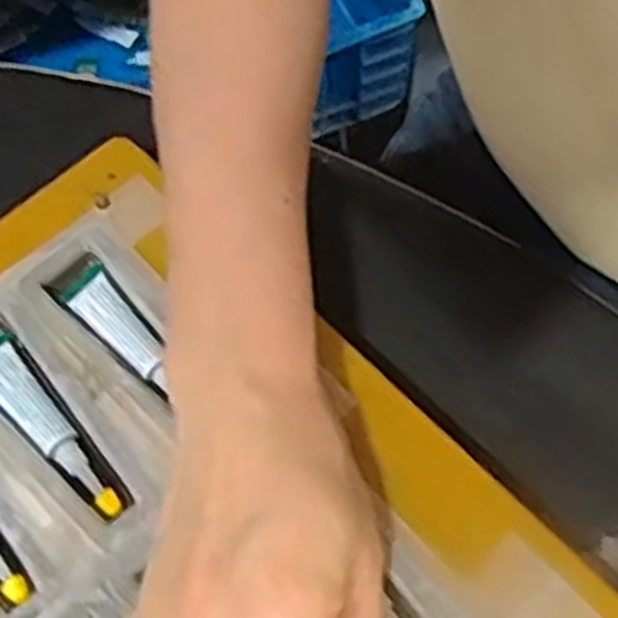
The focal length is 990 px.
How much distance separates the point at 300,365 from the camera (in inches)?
12.35

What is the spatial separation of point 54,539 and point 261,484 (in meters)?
0.096

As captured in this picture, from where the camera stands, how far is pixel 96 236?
1.308 feet

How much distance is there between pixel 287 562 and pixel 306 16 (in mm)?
195

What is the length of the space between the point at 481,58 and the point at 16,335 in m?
0.200

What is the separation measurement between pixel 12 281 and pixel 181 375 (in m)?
0.111

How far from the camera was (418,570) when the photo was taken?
339 millimetres

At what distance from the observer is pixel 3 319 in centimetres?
38.6

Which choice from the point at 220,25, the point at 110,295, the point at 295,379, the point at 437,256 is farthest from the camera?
the point at 437,256

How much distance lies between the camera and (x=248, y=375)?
1.009 ft

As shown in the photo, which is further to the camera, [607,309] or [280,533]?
[607,309]

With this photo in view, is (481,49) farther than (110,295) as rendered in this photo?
No

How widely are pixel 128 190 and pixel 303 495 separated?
16.9cm

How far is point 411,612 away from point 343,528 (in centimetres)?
6.2

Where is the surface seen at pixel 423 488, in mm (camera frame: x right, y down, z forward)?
(40, 63, 352)

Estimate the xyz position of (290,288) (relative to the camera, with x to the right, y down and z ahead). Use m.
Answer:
(-0.006, -0.007, 0.321)

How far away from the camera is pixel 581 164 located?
0.338 metres

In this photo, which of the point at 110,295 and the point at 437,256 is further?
the point at 437,256

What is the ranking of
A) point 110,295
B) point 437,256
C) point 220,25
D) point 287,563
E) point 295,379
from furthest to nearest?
point 437,256, point 110,295, point 220,25, point 295,379, point 287,563

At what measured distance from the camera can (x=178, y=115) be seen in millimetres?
354

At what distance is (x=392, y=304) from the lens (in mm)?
440

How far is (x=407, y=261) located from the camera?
0.453 meters

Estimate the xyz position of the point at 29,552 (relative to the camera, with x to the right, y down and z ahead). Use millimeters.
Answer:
(-93, 81, 346)
